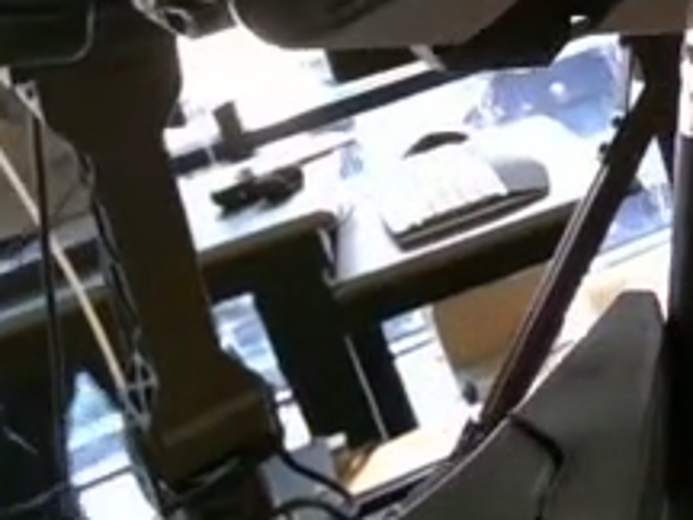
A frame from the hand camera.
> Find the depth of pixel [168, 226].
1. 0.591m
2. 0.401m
1. 0.591m
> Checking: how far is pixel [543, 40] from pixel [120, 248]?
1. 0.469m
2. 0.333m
1. 0.469m
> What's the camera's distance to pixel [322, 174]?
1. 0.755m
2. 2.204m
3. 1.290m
3. 1.290m
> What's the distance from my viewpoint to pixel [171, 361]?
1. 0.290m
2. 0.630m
2. 0.630m
